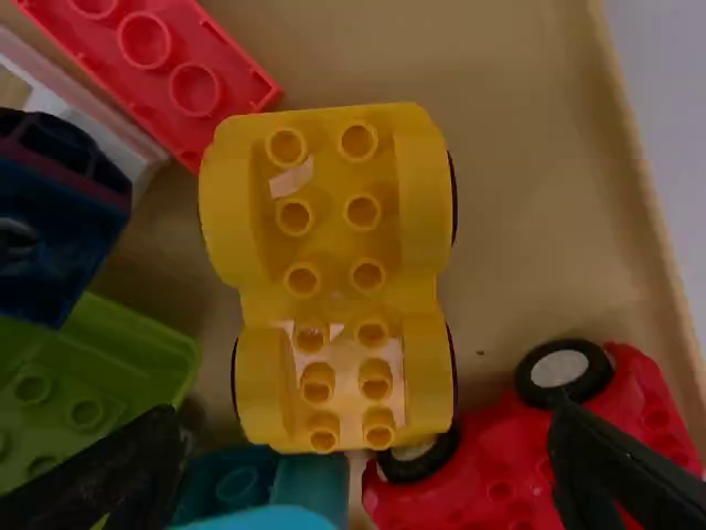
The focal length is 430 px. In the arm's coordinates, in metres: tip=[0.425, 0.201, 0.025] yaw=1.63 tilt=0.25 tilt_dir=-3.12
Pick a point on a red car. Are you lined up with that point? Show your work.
Red car: pixel (496, 481)
Where the gripper would land: (363, 389)
Offset right in the image ~ 0.038 m
Offset up in the image ~ -0.031 m
Image right, in the arm's axes = (cos(yaw), sin(yaw)) = (cos(1.63), sin(1.63)) = (-0.059, 0.998)
Image up, in the arm's axes = (-sin(yaw), cos(yaw)) = (-0.998, -0.059)
Move = offset right * image right + offset up * image up = 0.038 * (-0.059, 0.998) + (-0.031) * (-0.998, -0.059) = (0.029, 0.040) m
Goal = tip + move = (0.425, 0.201) + (0.029, 0.040) = (0.454, 0.241) m
Distance to move = sqrt(0.029**2 + 0.040**2) = 0.049 m
Lined up (within 0.02 m)? 0.049 >= 0.02, so no
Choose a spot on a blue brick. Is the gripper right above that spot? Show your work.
Blue brick: pixel (314, 481)
Where the gripper would land: (363, 389)
Offset right in the image ~ -0.014 m
Offset up in the image ~ -0.034 m
Image right, in the arm's axes = (cos(yaw), sin(yaw)) = (cos(1.63), sin(1.63)) = (-0.059, 0.998)
Image up, in the arm's axes = (-sin(yaw), cos(yaw)) = (-0.998, -0.059)
Move = offset right * image right + offset up * image up = -0.014 * (-0.059, 0.998) + (-0.034) * (-0.998, -0.059) = (0.035, -0.012) m
Goal = tip + move = (0.425, 0.201) + (0.035, -0.012) = (0.460, 0.189) m
Distance to move = sqrt(0.035**2 + (-0.012)**2) = 0.037 m
Lined up (within 0.02 m)? 0.037 >= 0.02, so no
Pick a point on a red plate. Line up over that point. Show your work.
Red plate: pixel (142, 55)
Where the gripper would land: (363, 389)
Offset right in the image ~ -0.053 m
Offset up in the image ~ 0.083 m
Image right, in the arm's axes = (cos(yaw), sin(yaw)) = (cos(1.63), sin(1.63)) = (-0.059, 0.998)
Image up, in the arm's axes = (-sin(yaw), cos(yaw)) = (-0.998, -0.059)
Move = offset right * image right + offset up * image up = -0.053 * (-0.059, 0.998) + 0.083 * (-0.998, -0.059) = (-0.080, -0.058) m
Goal = tip + move = (0.425, 0.201) + (-0.080, -0.058) = (0.345, 0.143) m
Distance to move = sqrt((-0.080)**2 + (-0.058)**2) = 0.099 m
Lined up already (within 0.02 m)? 0.099 >= 0.02, so no
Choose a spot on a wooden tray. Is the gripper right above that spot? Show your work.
Wooden tray: pixel (528, 166)
Where the gripper would land: (363, 389)
Offset right in the image ~ 0.048 m
Offset up in the image ~ 0.057 m
Image right, in the arm's axes = (cos(yaw), sin(yaw)) = (cos(1.63), sin(1.63)) = (-0.059, 0.998)
Image up, in the arm's axes = (-sin(yaw), cos(yaw)) = (-0.998, -0.059)
Move = offset right * image right + offset up * image up = 0.048 * (-0.059, 0.998) + 0.057 * (-0.998, -0.059) = (-0.060, 0.045) m
Goal = tip + move = (0.425, 0.201) + (-0.060, 0.045) = (0.365, 0.246) m
Distance to move = sqrt((-0.060)**2 + 0.045**2) = 0.075 m
Lined up (within 0.02 m)? 0.075 >= 0.02, so no
